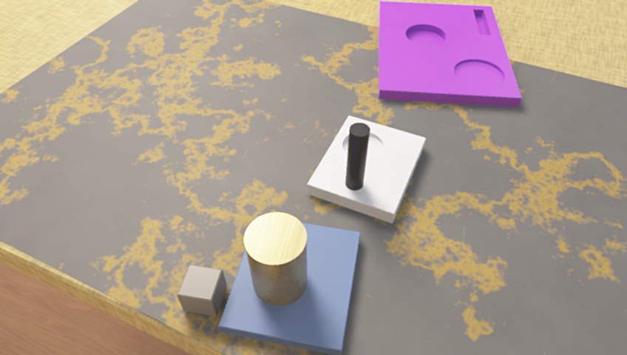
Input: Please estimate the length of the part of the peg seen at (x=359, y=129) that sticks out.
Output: approximately 0.054 m
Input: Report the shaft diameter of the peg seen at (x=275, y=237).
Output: approximately 0.034 m
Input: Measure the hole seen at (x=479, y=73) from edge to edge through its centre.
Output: approximately 0.047 m
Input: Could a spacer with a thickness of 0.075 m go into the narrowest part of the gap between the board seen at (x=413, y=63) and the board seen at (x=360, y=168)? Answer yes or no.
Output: no
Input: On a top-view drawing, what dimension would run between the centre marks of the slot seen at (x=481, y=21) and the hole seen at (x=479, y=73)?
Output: approximately 0.095 m
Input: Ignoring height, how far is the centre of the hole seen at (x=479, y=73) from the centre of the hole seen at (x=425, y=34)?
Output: approximately 0.077 m
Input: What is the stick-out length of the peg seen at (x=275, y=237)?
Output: approximately 0.048 m
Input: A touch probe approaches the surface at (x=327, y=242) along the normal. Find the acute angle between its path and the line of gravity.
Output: approximately 0°
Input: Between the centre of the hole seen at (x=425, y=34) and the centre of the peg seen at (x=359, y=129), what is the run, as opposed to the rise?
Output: approximately 0.221 m
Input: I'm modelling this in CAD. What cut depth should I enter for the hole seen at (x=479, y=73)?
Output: approximately 0.003 m
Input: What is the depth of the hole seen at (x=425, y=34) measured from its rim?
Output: approximately 0.008 m
